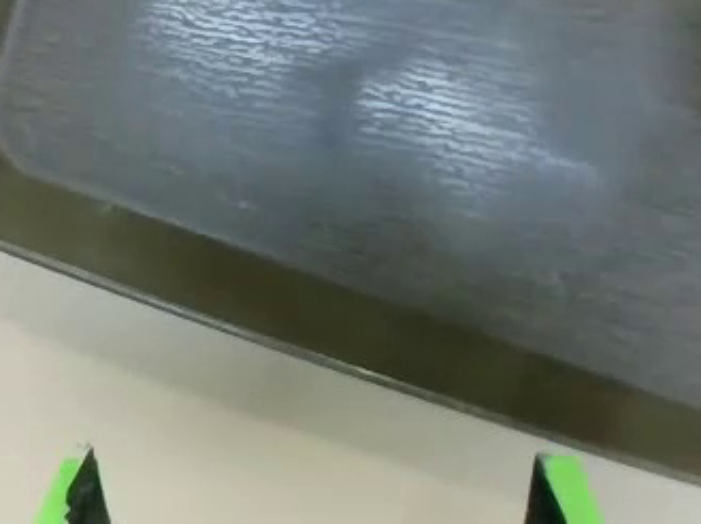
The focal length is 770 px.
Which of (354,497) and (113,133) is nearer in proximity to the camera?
(113,133)

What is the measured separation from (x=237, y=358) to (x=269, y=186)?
59 millimetres

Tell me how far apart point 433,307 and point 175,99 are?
104 mm

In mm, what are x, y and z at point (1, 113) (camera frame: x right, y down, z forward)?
(-112, -48, 228)

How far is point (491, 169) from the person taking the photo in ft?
0.769

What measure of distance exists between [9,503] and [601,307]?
8.91 inches

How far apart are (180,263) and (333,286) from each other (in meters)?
0.048

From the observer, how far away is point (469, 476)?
263 millimetres

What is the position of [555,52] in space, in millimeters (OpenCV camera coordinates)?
(63, -64, 226)

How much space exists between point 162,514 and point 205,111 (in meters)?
0.145

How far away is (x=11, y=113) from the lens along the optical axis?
228 millimetres

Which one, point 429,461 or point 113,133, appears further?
point 429,461

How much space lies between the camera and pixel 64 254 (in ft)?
0.711

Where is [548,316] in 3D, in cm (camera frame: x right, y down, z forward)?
(6.5, 1.8, 24.5)

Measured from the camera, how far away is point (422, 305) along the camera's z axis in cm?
24.4

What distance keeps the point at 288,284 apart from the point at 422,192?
1.97 inches

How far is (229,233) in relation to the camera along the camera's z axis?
0.783 feet

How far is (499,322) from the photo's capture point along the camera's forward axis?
24.6cm

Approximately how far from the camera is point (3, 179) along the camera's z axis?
226mm

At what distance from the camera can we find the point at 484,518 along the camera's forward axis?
26.7 centimetres

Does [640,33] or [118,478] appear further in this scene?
[118,478]
